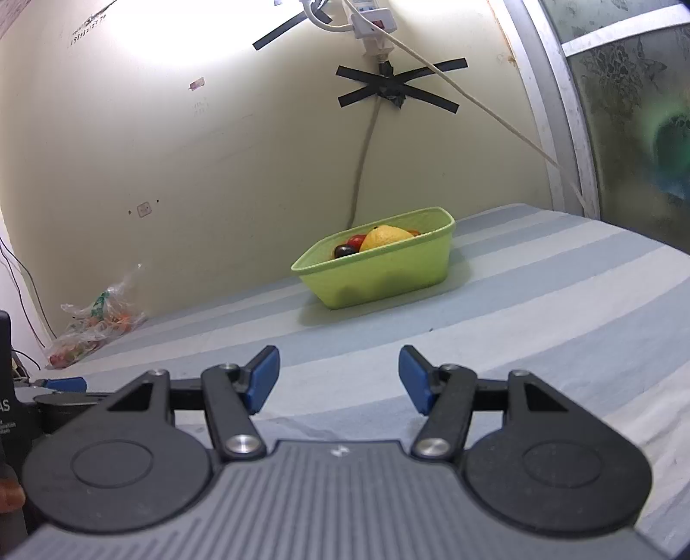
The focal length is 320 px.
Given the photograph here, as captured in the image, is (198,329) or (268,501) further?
(198,329)

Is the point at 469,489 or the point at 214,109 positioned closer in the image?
the point at 469,489

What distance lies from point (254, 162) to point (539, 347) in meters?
0.483

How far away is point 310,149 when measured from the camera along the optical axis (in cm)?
48.4

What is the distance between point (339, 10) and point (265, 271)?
48.3cm

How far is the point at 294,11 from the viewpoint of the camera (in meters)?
0.397

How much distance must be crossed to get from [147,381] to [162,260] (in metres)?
0.567

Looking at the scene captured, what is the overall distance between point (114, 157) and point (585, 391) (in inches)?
29.22

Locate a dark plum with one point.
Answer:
[344, 250]

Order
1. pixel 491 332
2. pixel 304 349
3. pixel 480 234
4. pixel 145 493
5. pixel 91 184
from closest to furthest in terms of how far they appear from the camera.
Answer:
pixel 145 493
pixel 491 332
pixel 304 349
pixel 480 234
pixel 91 184

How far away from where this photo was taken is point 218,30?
1.341 feet

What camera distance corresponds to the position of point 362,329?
0.259 metres

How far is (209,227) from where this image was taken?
0.532 meters

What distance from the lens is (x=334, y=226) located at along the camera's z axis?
0.525 meters

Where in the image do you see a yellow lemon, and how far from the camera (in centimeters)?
(384, 237), 29.6 centimeters

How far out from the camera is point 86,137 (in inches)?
18.49

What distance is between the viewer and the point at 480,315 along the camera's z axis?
0.214 metres

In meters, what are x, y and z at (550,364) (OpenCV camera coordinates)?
(0.114, 0.048, 0.141)

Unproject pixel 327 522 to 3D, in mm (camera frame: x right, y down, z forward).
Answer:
(-2, 37, 38)
